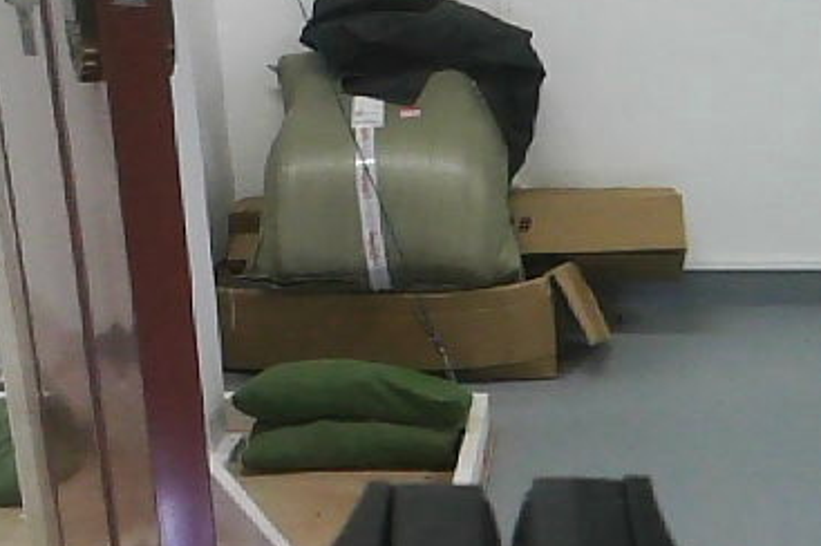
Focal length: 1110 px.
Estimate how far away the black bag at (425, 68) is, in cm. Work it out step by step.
Actual span ~ 29.2 cm
Edge pixels: (406, 104), (459, 4)
Apparent span = sqrt((459 - 406)**2 + (104 - 4)**2) = 113 px
Distance from the camera = focal length * actual span / apparent span = 1110 * 29.2 / 113 = 286.8 cm
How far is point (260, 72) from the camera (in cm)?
305.4
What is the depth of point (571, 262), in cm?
278.0
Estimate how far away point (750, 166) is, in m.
3.05
